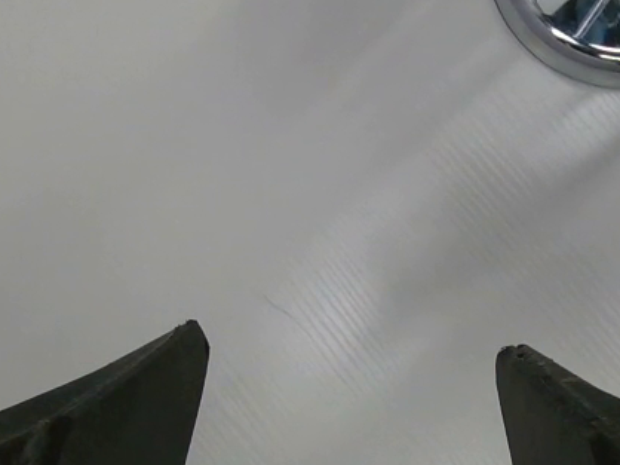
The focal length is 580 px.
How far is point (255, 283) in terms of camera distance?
0.34 m

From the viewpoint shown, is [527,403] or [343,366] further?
[343,366]

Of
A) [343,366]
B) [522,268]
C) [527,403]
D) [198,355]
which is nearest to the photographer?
[527,403]

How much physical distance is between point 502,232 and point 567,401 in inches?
8.60

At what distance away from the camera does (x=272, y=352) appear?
0.34m

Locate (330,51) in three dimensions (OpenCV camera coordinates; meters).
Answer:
(0.012, -0.099, 0.330)

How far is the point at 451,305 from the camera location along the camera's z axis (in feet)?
1.02

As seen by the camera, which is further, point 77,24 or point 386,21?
point 77,24

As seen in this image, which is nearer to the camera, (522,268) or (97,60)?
(522,268)

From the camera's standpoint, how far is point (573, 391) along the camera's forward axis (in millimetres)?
101

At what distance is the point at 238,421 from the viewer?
0.34 m

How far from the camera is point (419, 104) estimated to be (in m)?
0.32

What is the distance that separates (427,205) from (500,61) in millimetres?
84

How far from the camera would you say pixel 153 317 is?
35.4 cm

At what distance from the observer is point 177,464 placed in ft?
0.43

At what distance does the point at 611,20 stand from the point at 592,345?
0.538 feet

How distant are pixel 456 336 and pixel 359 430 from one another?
3.04 inches

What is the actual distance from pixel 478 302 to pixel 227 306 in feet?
0.47

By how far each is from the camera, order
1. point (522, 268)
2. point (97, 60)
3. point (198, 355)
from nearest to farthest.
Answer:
point (198, 355) → point (522, 268) → point (97, 60)

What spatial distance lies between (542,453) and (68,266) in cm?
32.4

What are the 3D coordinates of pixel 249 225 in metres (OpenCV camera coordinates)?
(-0.034, -0.004, 0.339)

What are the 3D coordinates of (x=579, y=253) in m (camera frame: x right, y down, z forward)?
(0.142, 0.011, 0.295)

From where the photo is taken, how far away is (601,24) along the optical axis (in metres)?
0.28
